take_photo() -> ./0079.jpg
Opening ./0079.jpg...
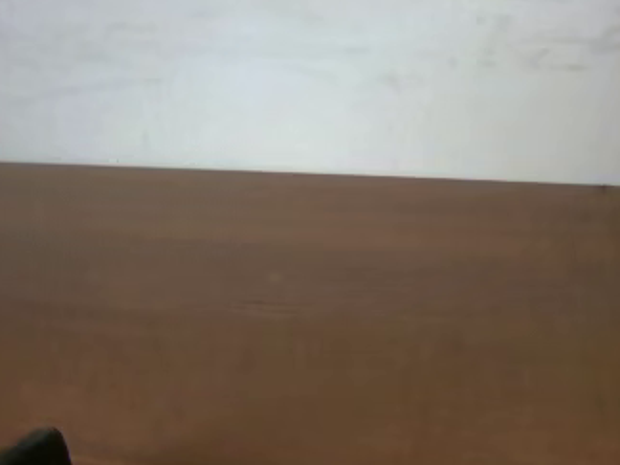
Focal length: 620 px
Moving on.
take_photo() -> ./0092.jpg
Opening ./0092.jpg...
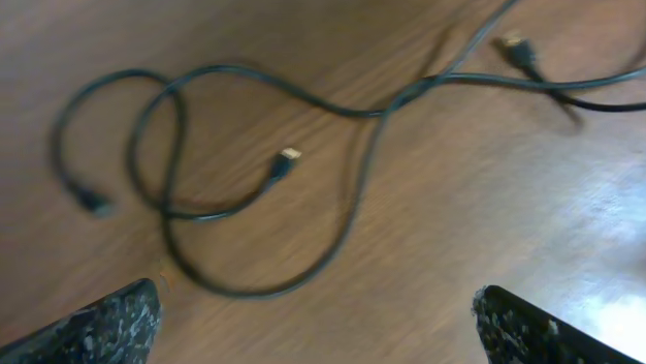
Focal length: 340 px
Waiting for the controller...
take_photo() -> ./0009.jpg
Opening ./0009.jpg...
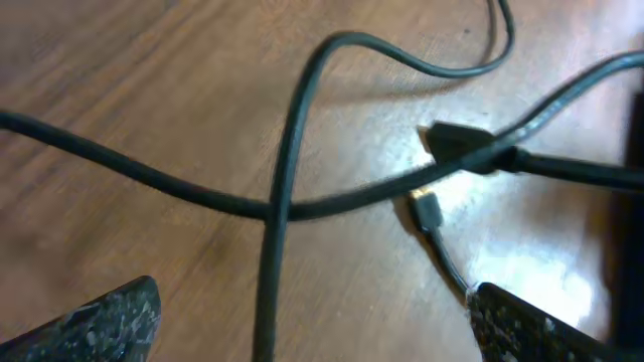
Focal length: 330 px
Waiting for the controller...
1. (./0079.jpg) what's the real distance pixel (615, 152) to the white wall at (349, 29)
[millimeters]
277
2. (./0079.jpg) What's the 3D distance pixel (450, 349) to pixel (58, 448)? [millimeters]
316
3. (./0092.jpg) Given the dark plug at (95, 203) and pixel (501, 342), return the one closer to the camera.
pixel (501, 342)
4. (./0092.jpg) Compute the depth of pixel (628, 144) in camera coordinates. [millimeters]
258
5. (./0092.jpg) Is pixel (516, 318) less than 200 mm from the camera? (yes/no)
Yes.
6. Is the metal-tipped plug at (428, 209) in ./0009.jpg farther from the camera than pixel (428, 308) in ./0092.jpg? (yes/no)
No.
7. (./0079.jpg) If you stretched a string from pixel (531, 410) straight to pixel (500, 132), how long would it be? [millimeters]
324
